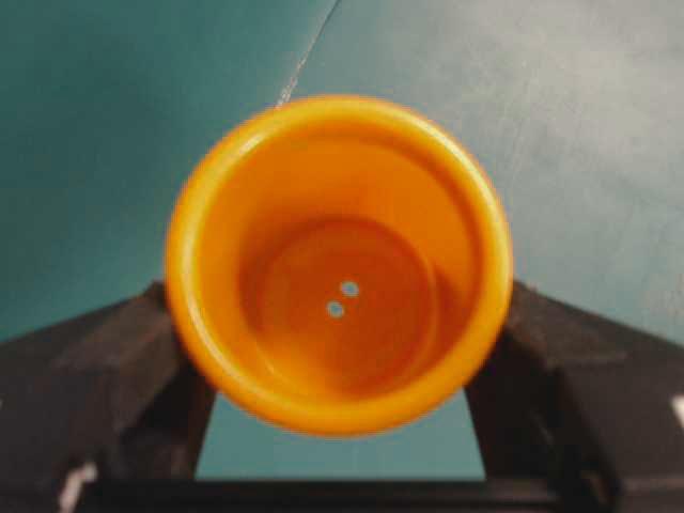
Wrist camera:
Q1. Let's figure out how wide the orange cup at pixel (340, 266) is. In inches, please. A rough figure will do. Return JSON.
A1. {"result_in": 2}

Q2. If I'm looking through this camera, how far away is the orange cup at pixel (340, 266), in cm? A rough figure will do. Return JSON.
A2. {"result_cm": 16}

